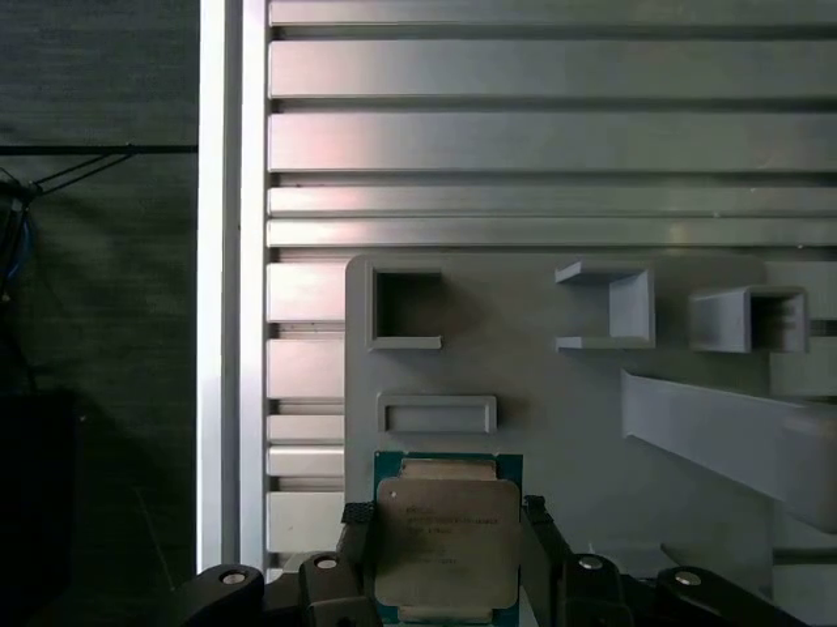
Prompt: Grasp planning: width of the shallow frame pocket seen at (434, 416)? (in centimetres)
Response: 2 centimetres

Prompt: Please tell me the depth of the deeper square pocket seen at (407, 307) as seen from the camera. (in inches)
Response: 10 inches

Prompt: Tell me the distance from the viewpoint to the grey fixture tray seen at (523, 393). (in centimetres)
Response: 26 centimetres

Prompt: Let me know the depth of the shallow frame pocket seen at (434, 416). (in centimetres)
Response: 25 centimetres

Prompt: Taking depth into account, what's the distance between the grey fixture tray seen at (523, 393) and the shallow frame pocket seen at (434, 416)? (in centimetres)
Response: 5 centimetres

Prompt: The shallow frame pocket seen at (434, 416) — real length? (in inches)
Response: 2 inches

